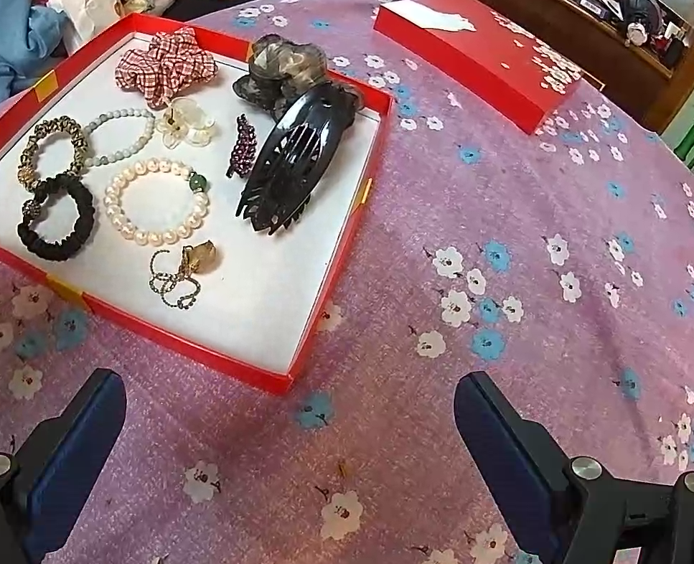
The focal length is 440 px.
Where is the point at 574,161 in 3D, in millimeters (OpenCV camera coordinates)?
(261, -129, 439)

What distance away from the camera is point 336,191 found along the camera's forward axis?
30.7 centimetres

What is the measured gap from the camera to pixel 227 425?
0.212m

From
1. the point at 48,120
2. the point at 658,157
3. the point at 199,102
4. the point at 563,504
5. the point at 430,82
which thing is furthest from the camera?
the point at 658,157

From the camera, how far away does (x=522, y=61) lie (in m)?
0.472

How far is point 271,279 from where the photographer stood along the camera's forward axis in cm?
25.7

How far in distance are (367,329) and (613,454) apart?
207 mm

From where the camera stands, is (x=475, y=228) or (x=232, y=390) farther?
(x=475, y=228)

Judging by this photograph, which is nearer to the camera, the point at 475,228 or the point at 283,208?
the point at 283,208

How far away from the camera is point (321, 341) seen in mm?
250

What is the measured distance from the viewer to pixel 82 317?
0.705ft

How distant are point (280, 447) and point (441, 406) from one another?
0.317ft

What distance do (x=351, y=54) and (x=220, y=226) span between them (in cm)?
28.3

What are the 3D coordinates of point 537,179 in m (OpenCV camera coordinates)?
(0.187, -0.096, 0.392)

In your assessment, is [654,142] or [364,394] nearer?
[364,394]

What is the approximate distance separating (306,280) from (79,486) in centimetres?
19.8

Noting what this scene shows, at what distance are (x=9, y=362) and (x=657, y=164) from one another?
0.760 m

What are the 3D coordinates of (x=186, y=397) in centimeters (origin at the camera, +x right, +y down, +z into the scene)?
(-8.1, 6.1, 21.3)

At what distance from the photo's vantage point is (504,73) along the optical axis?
0.436 meters

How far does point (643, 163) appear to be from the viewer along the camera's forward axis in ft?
1.655

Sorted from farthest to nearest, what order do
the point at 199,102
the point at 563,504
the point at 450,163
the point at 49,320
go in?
the point at 450,163 > the point at 199,102 > the point at 49,320 > the point at 563,504

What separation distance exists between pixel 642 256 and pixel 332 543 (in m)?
0.403

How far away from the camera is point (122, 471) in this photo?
182 millimetres
